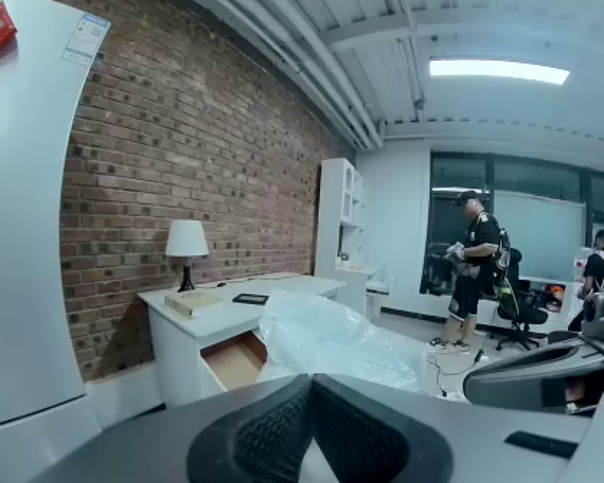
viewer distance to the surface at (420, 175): 10 feet
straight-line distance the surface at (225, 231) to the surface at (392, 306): 9 feet
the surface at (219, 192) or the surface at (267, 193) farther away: the surface at (267, 193)
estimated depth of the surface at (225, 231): 5 feet
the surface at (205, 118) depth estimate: 4 feet
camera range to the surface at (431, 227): 10 feet
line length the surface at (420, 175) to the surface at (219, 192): 9 feet
